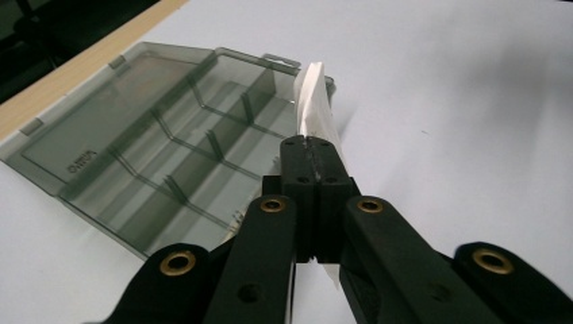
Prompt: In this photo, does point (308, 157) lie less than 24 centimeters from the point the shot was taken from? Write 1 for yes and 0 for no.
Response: 1

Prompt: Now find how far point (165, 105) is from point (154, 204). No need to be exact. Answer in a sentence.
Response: The 3D distance between point (154, 204) and point (165, 105) comes to 10 centimeters.

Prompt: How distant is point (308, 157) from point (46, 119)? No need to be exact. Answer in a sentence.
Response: The segment joining point (46, 119) and point (308, 157) has a length of 34 centimeters.

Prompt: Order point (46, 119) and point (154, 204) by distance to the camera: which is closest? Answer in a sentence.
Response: Measured from the camera, the closer of point (46, 119) and point (154, 204) is point (154, 204).

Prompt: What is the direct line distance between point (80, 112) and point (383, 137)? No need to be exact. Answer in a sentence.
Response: Measured point to point, point (80, 112) and point (383, 137) are 31 centimeters apart.

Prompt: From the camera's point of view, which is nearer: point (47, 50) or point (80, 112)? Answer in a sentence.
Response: Comparing how far point (47, 50) and point (80, 112) are from the camera, the nearer is point (80, 112).

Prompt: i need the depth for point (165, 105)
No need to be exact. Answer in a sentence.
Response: Point (165, 105) has a depth from the camera of 27 centimeters.

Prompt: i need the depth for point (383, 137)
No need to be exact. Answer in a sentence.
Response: The distance from the camera to point (383, 137) is 27 centimeters.

